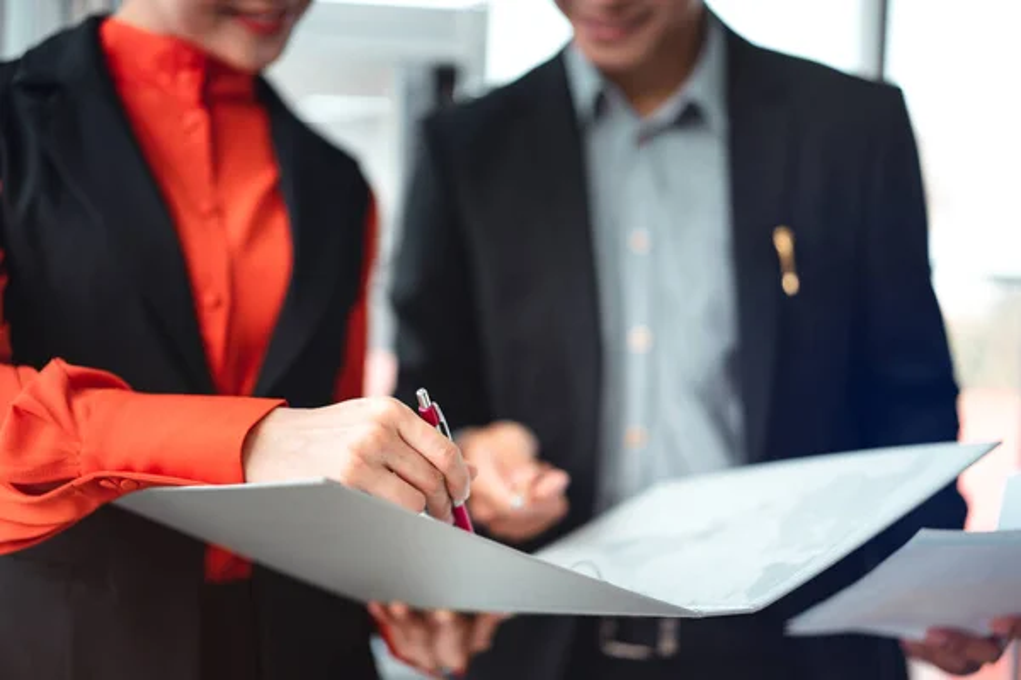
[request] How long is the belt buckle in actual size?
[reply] Around 0.2 ft.
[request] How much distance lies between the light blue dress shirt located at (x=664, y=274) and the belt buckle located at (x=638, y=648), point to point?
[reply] Around 1.0 ft.
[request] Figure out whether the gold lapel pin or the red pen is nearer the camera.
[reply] The red pen.
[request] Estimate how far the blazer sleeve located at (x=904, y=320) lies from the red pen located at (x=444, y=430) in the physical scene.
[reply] Around 1.6 ft.
